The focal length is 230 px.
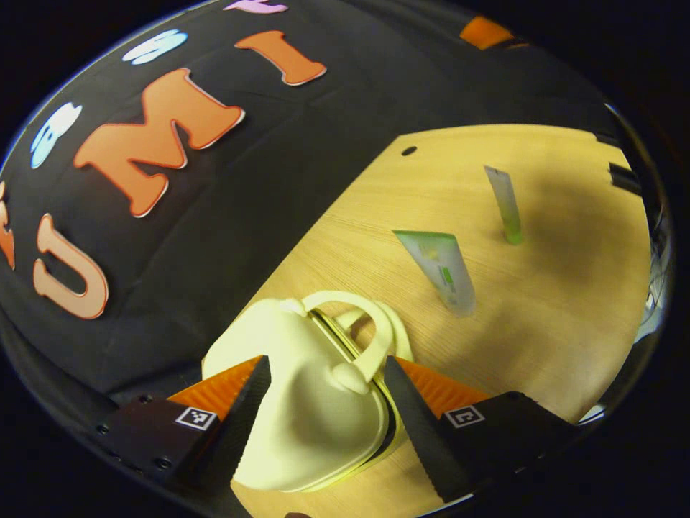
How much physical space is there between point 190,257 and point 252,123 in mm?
424

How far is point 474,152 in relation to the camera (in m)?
0.476

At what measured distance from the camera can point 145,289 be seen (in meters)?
0.440

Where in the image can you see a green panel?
(441, 270)

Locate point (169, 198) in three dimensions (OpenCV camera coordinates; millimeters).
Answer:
(-407, -167, 408)

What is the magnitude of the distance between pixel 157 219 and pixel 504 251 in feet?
2.327

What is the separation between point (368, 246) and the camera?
0.514m

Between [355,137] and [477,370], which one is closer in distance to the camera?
[477,370]

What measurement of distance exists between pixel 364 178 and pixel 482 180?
407 millimetres

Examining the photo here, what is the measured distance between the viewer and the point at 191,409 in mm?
62

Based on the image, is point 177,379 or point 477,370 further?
point 177,379

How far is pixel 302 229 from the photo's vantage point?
0.675m

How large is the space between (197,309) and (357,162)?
701 mm

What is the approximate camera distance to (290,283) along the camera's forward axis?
23.94 inches

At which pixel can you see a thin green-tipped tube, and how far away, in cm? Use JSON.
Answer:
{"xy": [504, 205], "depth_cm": 24.4}

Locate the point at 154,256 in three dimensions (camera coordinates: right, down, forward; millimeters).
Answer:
(-477, -10, 432)

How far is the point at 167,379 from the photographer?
51.3cm

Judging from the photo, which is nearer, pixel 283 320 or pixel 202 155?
pixel 283 320

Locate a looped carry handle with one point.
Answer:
(369,334)

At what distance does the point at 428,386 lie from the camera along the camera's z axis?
3.95 inches

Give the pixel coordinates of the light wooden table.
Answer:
(556,316)

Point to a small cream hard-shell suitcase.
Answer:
(305, 403)
